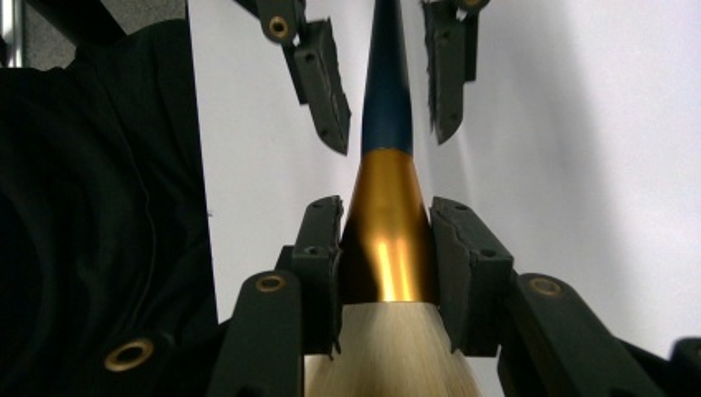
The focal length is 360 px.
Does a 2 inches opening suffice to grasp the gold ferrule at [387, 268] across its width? Yes.
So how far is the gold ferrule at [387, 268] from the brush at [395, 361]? 0.8 inches.
